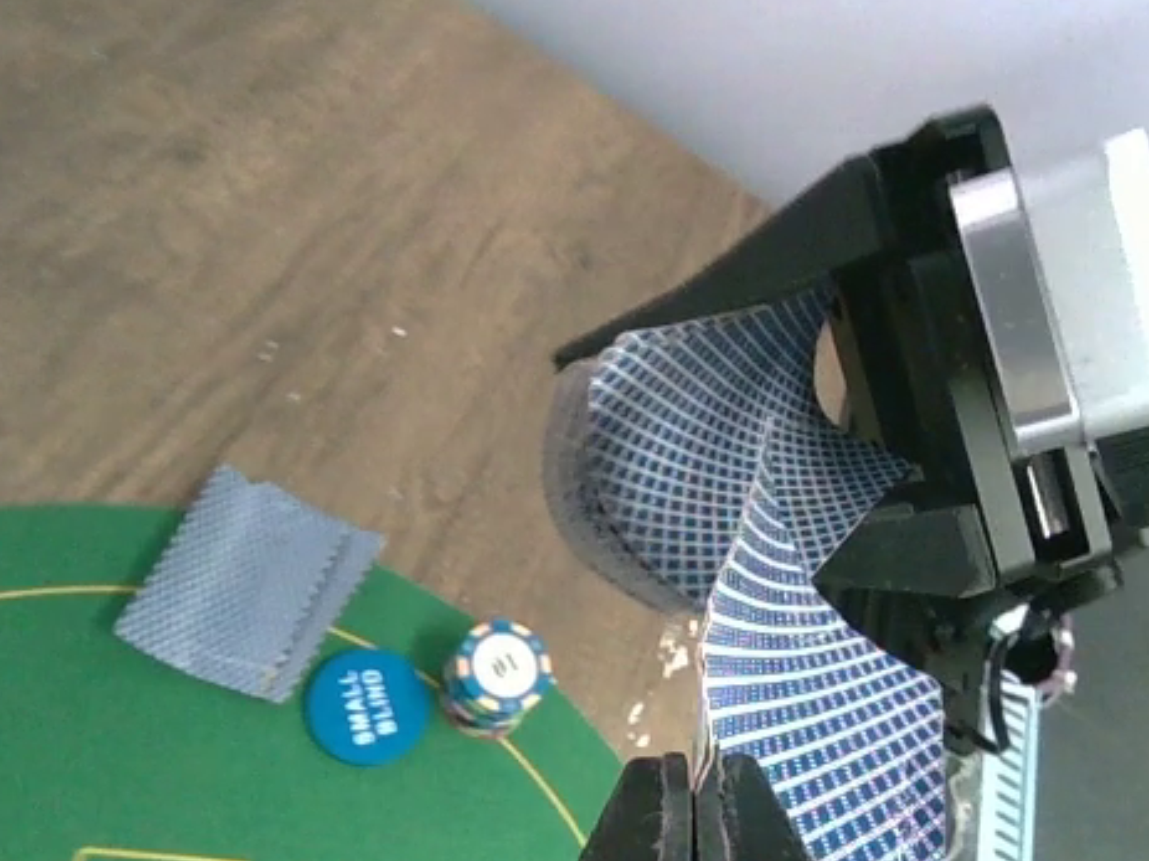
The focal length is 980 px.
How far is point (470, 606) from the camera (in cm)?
45.1
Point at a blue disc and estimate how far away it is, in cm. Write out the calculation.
Location: (366, 705)
Endpoints: (306, 708), (430, 708)
Size in the image = 430 - 306 = 124 px
Real size ~ 5.0 cm
Depth = focal length * real size / size in the image = 980 * 5.0 / 124 = 39.5 cm
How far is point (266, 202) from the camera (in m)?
0.507
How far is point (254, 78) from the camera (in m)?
0.545
